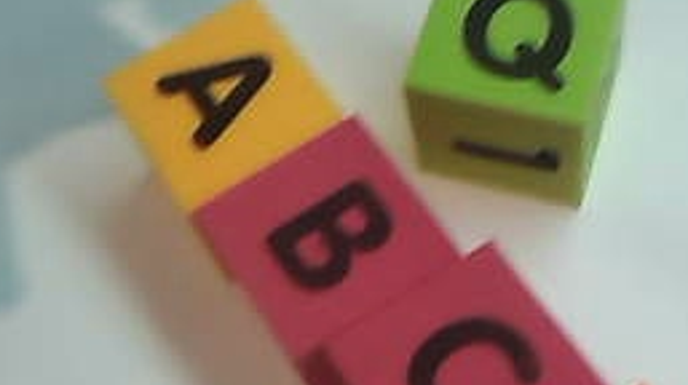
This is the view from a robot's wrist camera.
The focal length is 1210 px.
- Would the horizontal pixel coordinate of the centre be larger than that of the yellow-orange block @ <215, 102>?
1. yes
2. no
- 1
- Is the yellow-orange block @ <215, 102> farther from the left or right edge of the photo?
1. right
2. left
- 1
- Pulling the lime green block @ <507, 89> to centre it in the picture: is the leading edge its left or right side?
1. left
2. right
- 1
